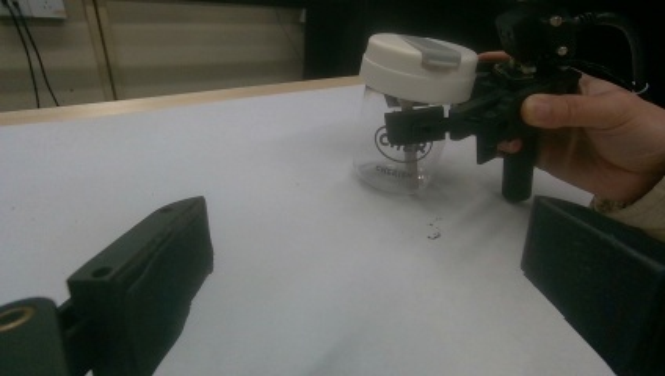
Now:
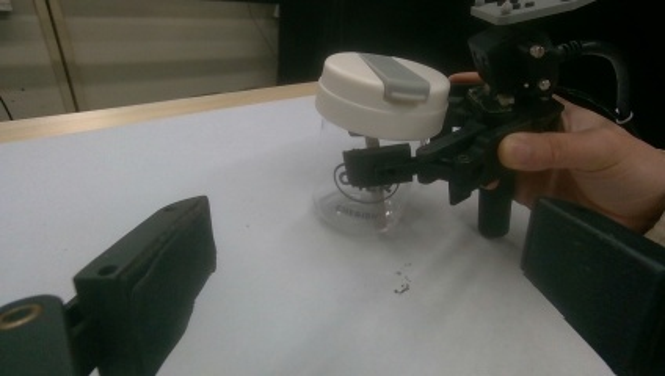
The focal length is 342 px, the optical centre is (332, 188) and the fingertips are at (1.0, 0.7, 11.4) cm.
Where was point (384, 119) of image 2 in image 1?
[421, 84]
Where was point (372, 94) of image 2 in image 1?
[411, 62]
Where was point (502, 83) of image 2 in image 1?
[525, 53]
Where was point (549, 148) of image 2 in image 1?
[566, 106]
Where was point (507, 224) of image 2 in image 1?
[529, 188]
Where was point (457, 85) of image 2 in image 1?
[484, 62]
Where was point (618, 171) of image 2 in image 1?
[630, 127]
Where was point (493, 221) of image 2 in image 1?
[516, 185]
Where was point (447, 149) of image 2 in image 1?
[476, 109]
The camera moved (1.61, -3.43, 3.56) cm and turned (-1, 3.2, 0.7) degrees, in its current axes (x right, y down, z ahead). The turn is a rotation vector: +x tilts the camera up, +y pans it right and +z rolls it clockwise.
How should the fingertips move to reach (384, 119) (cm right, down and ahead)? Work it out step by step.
In image 1: (421, 84)
Lens distortion: small
Corrected for the turn = (421, 84) rotated by (1, -3.2, -0.7) degrees = (400, 78)
Disparity in y = 78 − 119 = -41 px
Pixels from centre = 78 − 188 = -110 px
Depth = (focal length × move down − pixels from centre × move ahead) / disparity = (342 × (-3.43) − (-110) × 3.56) / (-41) = (-1173.06 − (-391.6)) / (-41) = -781.46 / (-41) = 19.1 cm
Right of the camera = (x − centre x) × depth / focal length = (384 − 332) × 19.1 / 342 = 2.9 cm
Down from the camera = (y − centre y) × depth / focal length = (119 − 188) × 19.1 / 342 = -3.9 cm
Offset = (right, down, depth) − fingertips = (2.9, -3.9, 19.1) − (1.0, 0.7, 11.4) = (1.9, -4.6, 7.7) cm
Would closing now pinch that exact spot? no
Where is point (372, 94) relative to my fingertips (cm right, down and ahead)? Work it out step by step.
In image 1: (411, 62)
Lens distortion: small
Corrected for the turn = (411, 62) rotated by (1, -3.2, -0.7) degrees = (390, 56)
Disparity in y = 56 − 94 = -38 px
Pixels from centre = 56 − 188 = -132 px
Depth = (focal length × move down − pixels from centre × move ahead) / disparity = (342 × (-3.43) − (-132) × 3.56) / (-38) = (-1173.06 − (-469.92)) / (-38) = -703.14 / (-38) = 18.5 cm
Right of the camera = (x − centre x) × depth / focal length = (372 − 332) × 18.5 / 342 = 2.2 cm
Down from the camera = (y − centre y) × depth / focal length = (94 − 188) × 18.5 / 342 = -5.1 cm
Offset = (right, down, depth) − fingertips = (2.2, -5.1, 18.5) − (1.0, 0.7, 11.4) = (1.2, -5.8, 7.1) cm
Would closing now pinch that exact spot? no
